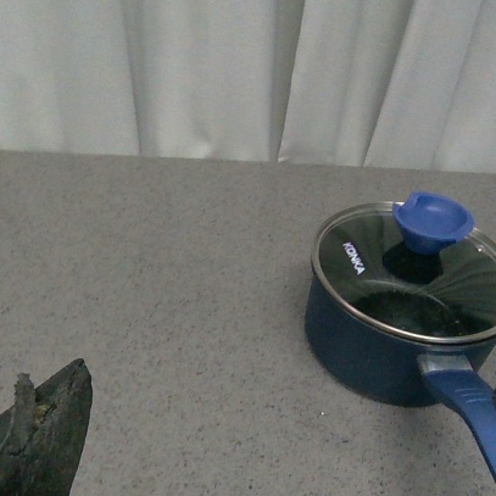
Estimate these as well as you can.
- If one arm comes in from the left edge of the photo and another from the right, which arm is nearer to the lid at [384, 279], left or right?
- right
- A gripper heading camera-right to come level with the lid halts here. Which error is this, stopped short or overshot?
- stopped short
